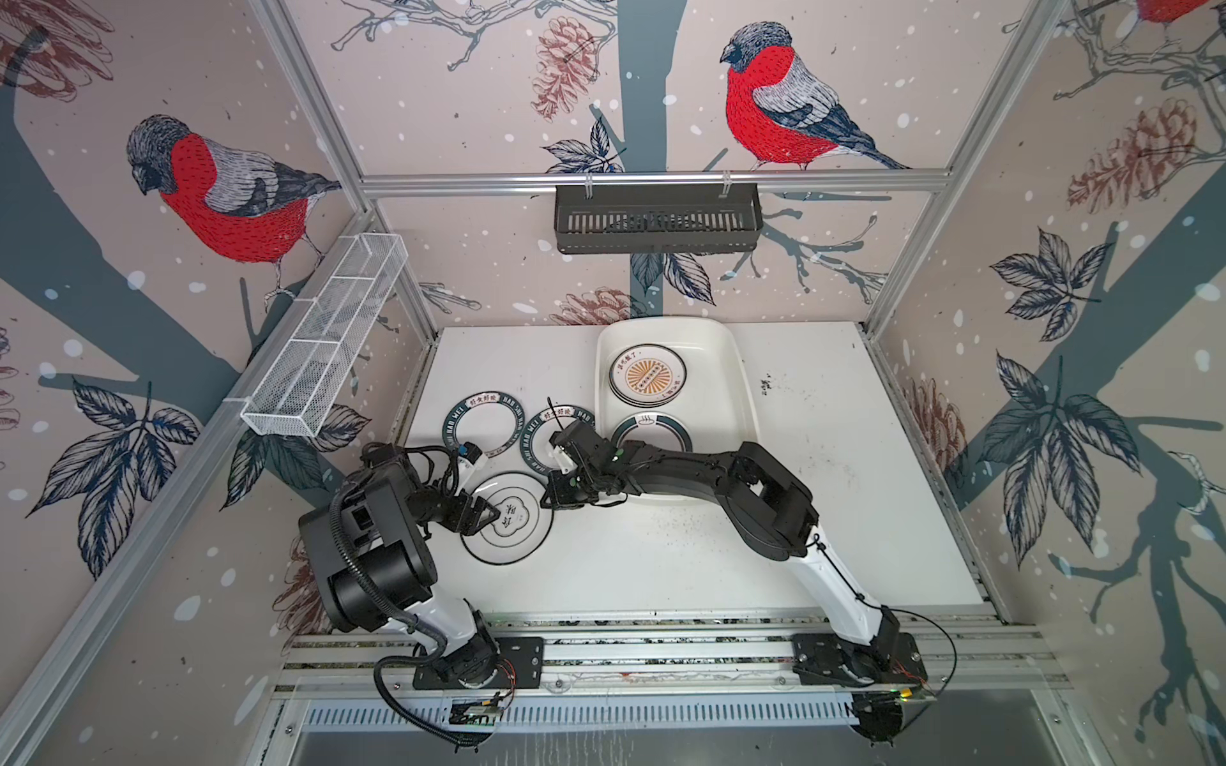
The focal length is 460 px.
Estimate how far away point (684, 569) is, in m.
0.847
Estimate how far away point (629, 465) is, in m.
0.713
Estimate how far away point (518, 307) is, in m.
1.236
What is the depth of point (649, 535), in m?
0.885
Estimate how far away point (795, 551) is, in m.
0.566
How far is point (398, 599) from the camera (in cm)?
47.1
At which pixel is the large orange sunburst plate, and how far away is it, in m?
(642, 376), 1.103 m
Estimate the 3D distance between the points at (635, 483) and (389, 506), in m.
0.347
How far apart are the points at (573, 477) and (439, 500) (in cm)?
22.8
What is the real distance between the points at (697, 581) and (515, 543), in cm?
34.3
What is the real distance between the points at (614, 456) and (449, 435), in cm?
46.1
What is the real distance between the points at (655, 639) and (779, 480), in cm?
39.5
